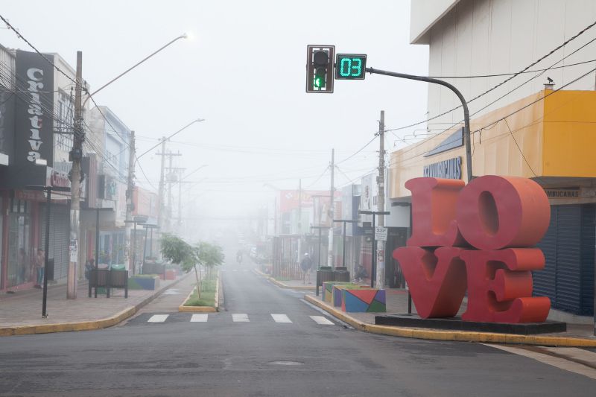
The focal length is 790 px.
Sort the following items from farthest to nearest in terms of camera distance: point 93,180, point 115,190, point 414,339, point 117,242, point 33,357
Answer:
point 117,242
point 115,190
point 93,180
point 414,339
point 33,357

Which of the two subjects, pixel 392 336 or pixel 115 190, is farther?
pixel 115 190

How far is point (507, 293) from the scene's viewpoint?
18047 mm

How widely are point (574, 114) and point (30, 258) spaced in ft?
80.8

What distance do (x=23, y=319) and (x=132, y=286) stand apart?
16132 mm

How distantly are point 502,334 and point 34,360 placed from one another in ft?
34.0

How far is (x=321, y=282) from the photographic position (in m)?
38.7

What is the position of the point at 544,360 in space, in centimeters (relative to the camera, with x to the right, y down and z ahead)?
(452, 296, 1452)

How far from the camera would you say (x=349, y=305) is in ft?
85.3

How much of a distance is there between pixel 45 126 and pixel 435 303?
17.7m

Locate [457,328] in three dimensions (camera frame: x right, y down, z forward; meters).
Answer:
(3.88, 3.17, 19.28)

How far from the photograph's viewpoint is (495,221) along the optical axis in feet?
62.5

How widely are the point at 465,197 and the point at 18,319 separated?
11509mm

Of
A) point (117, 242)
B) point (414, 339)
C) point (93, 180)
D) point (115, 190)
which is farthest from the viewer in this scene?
point (117, 242)

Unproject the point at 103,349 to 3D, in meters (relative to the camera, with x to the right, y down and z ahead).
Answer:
(-3.47, 2.70, 14.18)

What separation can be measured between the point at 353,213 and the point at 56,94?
2479 centimetres

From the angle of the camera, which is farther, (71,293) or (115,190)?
(115,190)

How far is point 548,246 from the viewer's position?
952 inches

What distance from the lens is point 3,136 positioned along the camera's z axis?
28406 millimetres

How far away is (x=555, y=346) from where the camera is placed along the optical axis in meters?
17.3

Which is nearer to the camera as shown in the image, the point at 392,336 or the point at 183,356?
the point at 183,356

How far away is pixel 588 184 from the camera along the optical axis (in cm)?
2158

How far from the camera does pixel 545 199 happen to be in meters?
17.8
